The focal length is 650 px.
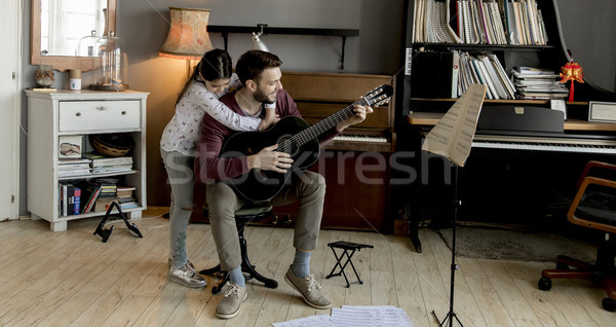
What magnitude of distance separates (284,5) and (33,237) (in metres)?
2.10

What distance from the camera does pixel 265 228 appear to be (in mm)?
4039

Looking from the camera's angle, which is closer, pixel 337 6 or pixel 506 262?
pixel 506 262

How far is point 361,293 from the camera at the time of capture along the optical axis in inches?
116

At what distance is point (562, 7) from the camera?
4.04 meters

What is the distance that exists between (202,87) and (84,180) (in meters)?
1.66

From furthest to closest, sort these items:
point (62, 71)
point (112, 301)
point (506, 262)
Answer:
point (62, 71), point (506, 262), point (112, 301)

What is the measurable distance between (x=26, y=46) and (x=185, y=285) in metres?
1.97

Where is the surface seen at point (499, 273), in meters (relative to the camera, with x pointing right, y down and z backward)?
(0.98, 0.56, -3.30)

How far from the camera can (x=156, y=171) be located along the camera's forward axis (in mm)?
4465

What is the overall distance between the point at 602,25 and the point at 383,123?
1.50 meters

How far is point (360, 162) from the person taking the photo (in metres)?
3.91

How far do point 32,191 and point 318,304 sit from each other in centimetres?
219

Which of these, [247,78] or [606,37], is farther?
[606,37]

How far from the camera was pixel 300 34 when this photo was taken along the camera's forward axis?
4.16m

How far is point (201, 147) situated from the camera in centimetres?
276

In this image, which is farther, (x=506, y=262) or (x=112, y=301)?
(x=506, y=262)

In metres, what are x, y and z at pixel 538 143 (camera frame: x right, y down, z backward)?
(1.24, -0.11, -3.47)

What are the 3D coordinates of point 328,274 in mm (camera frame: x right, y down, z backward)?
(99, 545, -3195)

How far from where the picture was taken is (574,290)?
10.1ft

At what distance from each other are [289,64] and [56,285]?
6.84ft

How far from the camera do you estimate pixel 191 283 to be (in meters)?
2.95

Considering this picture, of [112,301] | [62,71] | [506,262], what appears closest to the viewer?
[112,301]
